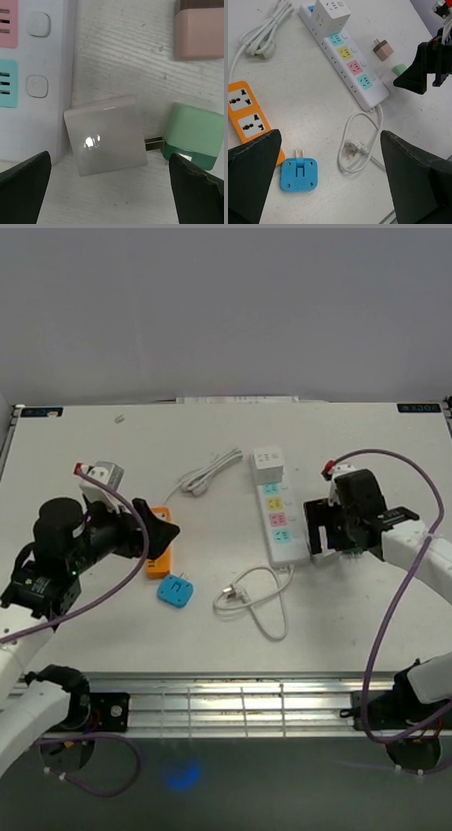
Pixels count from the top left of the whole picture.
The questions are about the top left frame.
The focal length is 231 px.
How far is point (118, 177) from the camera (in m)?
0.212
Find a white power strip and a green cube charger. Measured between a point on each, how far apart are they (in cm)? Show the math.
White power strip: pixel (13, 65), depth: about 16.2 cm
Green cube charger: pixel (195, 136), depth: about 17.3 cm
Offset in the image plane: about 14.1 cm
Depth offset = 17.3 - 16.2 = 1.1 cm
Distance = sqrt(offset in the image plane^2 + depth offset^2) = sqrt(14.1^2 + 1.1^2) = 14.1 cm
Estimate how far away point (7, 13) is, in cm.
15.3
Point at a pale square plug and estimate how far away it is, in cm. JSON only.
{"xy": [105, 142], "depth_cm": 17.5}
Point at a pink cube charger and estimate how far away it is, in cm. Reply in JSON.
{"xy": [208, 23], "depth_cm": 15.4}
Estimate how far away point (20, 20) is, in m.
0.154
